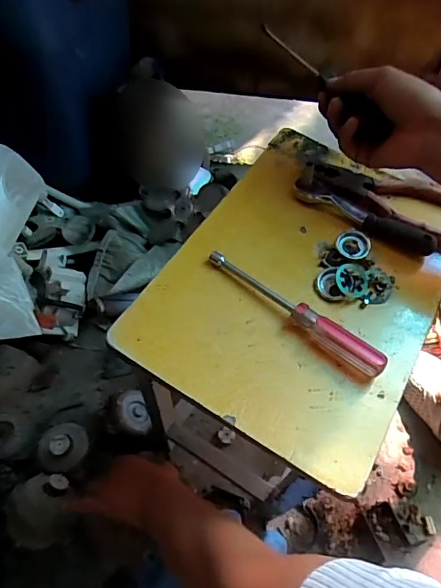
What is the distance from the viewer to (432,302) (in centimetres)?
40.9

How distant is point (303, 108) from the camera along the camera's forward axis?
1.218m

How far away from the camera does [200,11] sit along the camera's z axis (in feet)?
2.948

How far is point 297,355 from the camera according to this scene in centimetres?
37.2

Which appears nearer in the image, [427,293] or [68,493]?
[427,293]

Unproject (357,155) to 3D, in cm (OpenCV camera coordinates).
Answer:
(13.2, -13.3, 42.0)

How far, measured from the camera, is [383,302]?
1.321ft

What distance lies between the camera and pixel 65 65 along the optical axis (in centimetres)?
73.4

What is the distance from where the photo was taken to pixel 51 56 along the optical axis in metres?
0.719

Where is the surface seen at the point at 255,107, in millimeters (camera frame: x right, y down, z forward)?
(94, -507, 1188)

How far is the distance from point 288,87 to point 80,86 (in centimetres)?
47.6

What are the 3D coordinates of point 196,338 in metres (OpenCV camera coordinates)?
(-0.021, 0.038, 0.375)

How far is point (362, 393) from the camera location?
14.00 inches

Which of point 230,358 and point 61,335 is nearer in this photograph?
point 230,358

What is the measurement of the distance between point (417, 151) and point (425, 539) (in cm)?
59.5

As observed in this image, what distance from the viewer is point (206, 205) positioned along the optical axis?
2.877 ft

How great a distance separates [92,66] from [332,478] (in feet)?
2.430

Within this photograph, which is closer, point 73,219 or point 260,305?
point 260,305

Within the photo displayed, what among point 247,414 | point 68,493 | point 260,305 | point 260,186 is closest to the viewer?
point 247,414

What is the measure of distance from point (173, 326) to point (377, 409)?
180 millimetres

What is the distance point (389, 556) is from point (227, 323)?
51.8 centimetres

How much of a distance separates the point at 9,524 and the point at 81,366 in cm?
28.4

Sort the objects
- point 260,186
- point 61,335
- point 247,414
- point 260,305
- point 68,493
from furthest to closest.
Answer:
point 61,335, point 68,493, point 260,186, point 260,305, point 247,414
